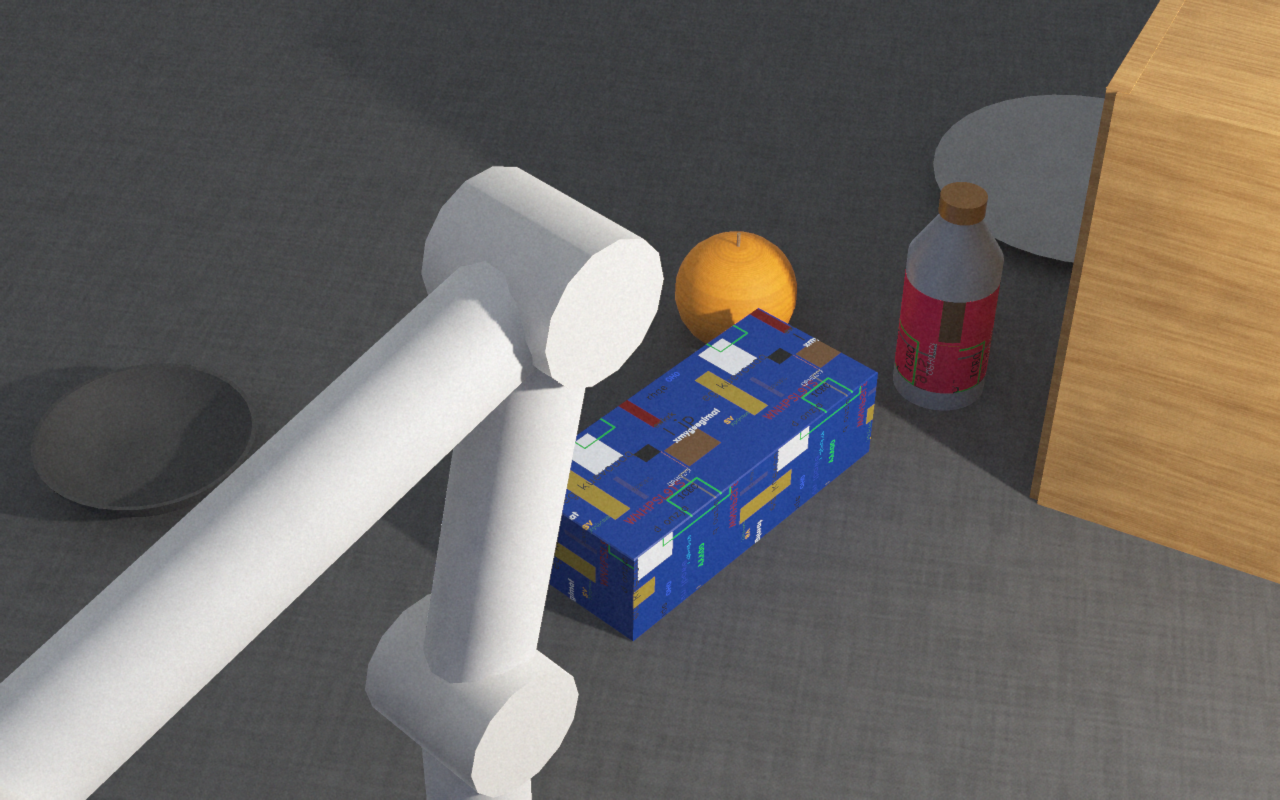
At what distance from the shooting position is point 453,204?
790 millimetres

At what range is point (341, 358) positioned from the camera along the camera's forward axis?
1375mm

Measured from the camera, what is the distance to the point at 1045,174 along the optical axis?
5.081 feet

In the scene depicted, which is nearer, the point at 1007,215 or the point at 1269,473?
the point at 1269,473

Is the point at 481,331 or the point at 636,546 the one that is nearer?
the point at 481,331

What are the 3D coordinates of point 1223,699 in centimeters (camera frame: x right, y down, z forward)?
(33.7, 17.3, 114.7)

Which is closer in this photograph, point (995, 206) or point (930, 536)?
point (930, 536)

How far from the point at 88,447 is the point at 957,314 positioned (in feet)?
1.871

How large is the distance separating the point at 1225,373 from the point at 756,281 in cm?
32.7

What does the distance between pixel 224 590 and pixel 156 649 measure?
0.103 feet

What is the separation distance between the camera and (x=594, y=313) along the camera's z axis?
77.6 centimetres

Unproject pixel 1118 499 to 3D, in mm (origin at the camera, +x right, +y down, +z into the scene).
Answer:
(298, 62, 1238)

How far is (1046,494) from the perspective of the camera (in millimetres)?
1262

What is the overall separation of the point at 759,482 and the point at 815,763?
183 millimetres

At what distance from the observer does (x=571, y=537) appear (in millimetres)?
1167

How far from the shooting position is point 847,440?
4.179 feet

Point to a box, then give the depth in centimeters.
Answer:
[705,467], 119.2 centimeters

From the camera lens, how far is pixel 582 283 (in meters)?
0.760
